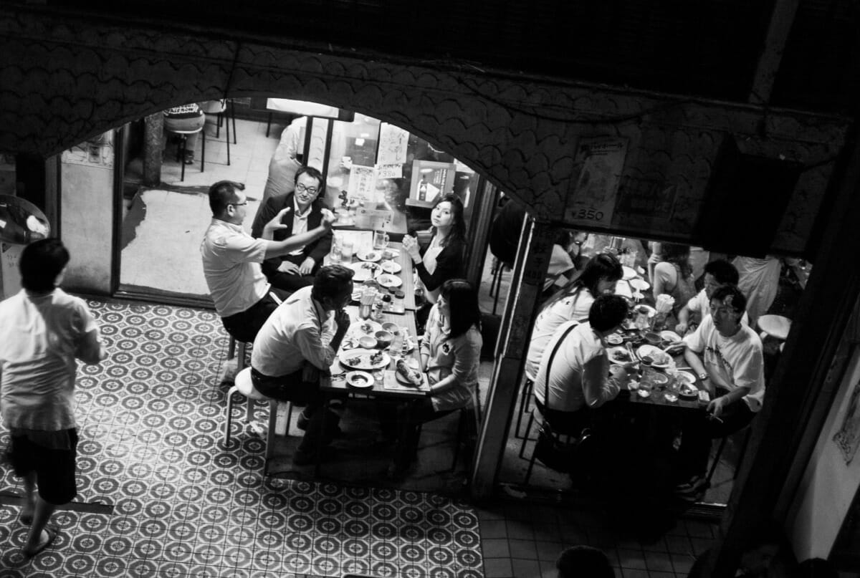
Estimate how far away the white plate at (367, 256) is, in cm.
947.7
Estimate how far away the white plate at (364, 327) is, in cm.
824.2
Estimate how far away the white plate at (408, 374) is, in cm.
778.9
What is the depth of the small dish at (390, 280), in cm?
909.4
